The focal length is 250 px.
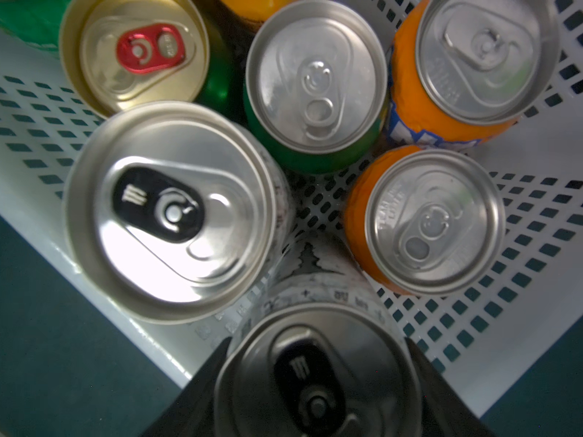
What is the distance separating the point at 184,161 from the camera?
68 mm

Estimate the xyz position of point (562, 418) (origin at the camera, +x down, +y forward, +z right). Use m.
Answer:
(0.175, 0.210, 0.253)

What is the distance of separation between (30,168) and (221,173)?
11.7 centimetres

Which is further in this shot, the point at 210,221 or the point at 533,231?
the point at 533,231

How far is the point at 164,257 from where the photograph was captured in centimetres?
6.9

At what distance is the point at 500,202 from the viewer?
92 millimetres

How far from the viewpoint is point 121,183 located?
0.068 meters

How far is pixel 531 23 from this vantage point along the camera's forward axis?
0.088 m

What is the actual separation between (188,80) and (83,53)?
0.126 feet

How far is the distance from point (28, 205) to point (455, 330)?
0.219 meters

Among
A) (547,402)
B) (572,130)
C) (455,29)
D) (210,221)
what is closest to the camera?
(210,221)

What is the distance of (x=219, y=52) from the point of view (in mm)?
102

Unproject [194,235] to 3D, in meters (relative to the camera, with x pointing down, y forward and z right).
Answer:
(0.004, 0.068, -0.025)

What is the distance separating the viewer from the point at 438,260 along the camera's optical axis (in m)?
0.095

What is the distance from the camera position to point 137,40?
9.6 cm

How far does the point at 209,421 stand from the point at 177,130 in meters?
0.071

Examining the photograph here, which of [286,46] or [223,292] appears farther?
[286,46]

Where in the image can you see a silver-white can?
(306, 401)
